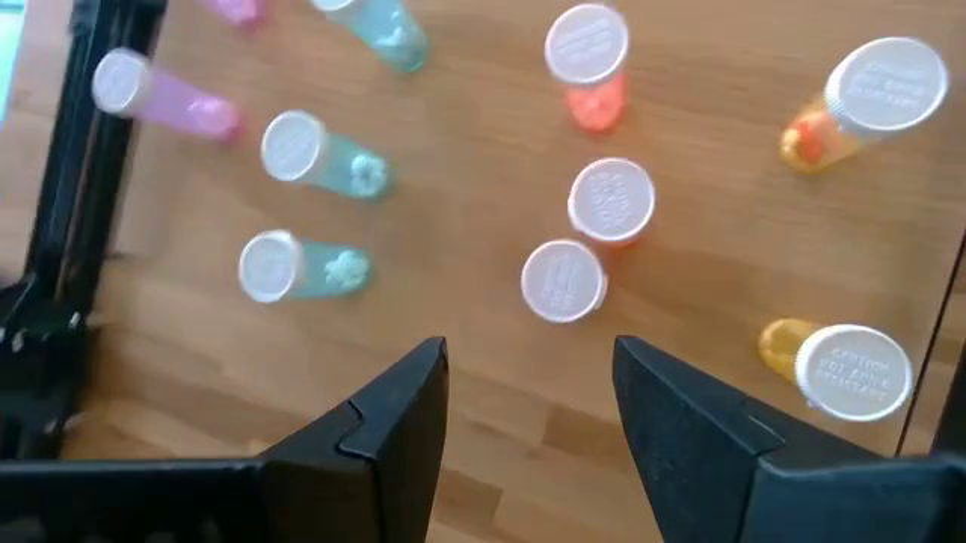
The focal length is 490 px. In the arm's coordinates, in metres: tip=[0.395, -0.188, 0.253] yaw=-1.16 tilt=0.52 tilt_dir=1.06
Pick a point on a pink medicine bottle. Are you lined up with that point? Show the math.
Pink medicine bottle: at (589, 36)
Going straight down, the gripper lands at: (600, 325)
Offset right in the picture ~ 0.006 m (measured in the arm's xy plane; from this camera angle, the point appears left of the landing spot)
Offset up in the picture ~ 0.096 m
Picture right, in the arm's axes = (cos(yaw), sin(yaw)) = (cos(-1.16), sin(-1.16)) = (0.399, -0.917)
Picture up, in the arm's axes = (-sin(yaw), cos(yaw)) = (0.917, 0.399)
Move = offset right * picture right + offset up * picture up = 0.006 * (0.399, -0.917) + 0.096 * (0.917, 0.399) = (0.090, 0.033) m
Goal = tip + move = (0.395, -0.188) + (0.090, 0.033) = (0.485, -0.155) m
Distance to move = sqrt(0.090**2 + 0.033**2) = 0.096 m
Lined up (within 0.02 m)? 0.096 >= 0.02, so no
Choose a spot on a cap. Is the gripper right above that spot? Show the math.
Cap: at (562, 278)
Going straight down, the gripper lands at: (600, 325)
Offset right in the picture ~ -0.004 m
Offset up in the picture ~ 0.019 m
Picture right, in the arm's axes = (cos(yaw), sin(yaw)) = (cos(-1.16), sin(-1.16)) = (0.399, -0.917)
Picture up, in the arm's axes = (-sin(yaw), cos(yaw)) = (0.917, 0.399)
Move = offset right * picture right + offset up * picture up = -0.004 * (0.399, -0.917) + 0.019 * (0.917, 0.399) = (0.016, 0.011) m
Goal = tip + move = (0.395, -0.188) + (0.016, 0.011) = (0.411, -0.177) m
Distance to move = sqrt(0.016**2 + 0.011**2) = 0.019 m
Lined up (within 0.02 m)? 0.019 < 0.02, so yes
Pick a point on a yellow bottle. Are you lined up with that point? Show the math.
Yellow bottle: at (886, 85)
Going straight down, the gripper lands at: (600, 325)
Offset right in the picture ~ 0.085 m
Offset up in the picture ~ 0.071 m
Picture right, in the arm's axes = (cos(yaw), sin(yaw)) = (cos(-1.16), sin(-1.16)) = (0.399, -0.917)
Picture up, in the arm's axes = (-sin(yaw), cos(yaw)) = (0.917, 0.399)
Move = offset right * picture right + offset up * picture up = 0.085 * (0.399, -0.917) + 0.071 * (0.917, 0.399) = (0.099, -0.050) m
Goal = tip + move = (0.395, -0.188) + (0.099, -0.050) = (0.494, -0.238) m
Distance to move = sqrt(0.099**2 + (-0.050)**2) = 0.111 m
Lined up (within 0.02 m)? 0.111 >= 0.02, so no
